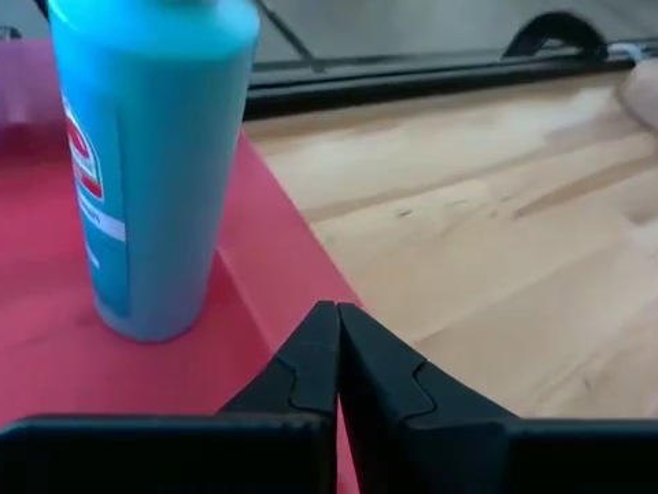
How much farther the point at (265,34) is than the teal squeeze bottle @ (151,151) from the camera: 2031 millimeters.
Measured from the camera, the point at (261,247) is 232 millimeters away.
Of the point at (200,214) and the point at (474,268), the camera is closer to the point at (200,214).
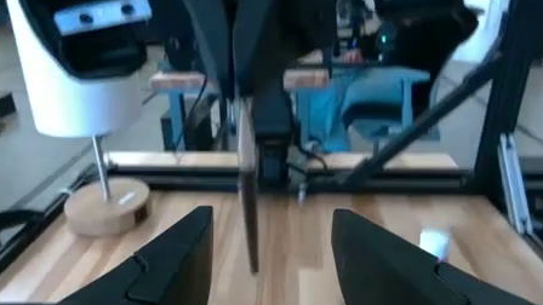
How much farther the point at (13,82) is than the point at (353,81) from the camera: 2538 millimeters.
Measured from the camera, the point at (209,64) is 113 millimeters away.
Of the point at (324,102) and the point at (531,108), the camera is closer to the point at (324,102).
